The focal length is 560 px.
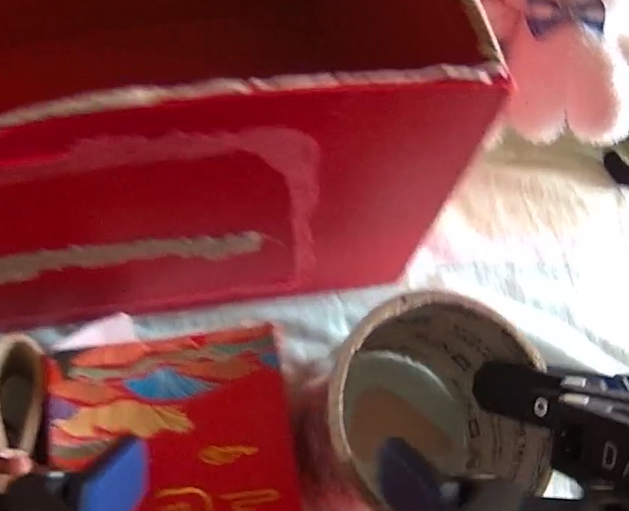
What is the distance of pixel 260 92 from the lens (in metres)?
0.10

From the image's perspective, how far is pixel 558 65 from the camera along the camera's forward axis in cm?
22.1

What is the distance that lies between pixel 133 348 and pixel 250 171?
0.09m

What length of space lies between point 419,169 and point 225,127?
0.05 m

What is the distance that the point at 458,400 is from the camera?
202mm

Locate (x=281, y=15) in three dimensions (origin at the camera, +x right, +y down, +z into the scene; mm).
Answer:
(-16, -136, 296)

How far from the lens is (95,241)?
147 millimetres

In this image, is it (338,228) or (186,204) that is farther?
(338,228)

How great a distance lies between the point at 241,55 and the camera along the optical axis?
279 millimetres

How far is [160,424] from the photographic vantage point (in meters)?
0.17

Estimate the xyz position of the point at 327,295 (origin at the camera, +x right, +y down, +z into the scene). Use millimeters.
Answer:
(5, 16, 220)

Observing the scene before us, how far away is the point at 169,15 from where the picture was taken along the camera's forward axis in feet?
0.94

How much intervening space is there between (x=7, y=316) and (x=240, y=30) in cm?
19.3

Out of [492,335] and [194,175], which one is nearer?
[194,175]

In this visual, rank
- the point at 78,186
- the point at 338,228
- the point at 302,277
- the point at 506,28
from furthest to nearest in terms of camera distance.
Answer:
the point at 506,28 → the point at 302,277 → the point at 338,228 → the point at 78,186

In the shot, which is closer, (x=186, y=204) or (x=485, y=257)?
(x=186, y=204)

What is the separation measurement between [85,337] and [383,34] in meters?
0.16

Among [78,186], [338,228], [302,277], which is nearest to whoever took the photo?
[78,186]

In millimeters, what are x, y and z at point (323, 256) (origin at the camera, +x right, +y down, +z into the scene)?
(3, 0, 187)

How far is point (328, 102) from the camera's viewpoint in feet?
0.36

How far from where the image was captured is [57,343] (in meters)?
0.20

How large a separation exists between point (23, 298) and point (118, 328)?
0.128 ft
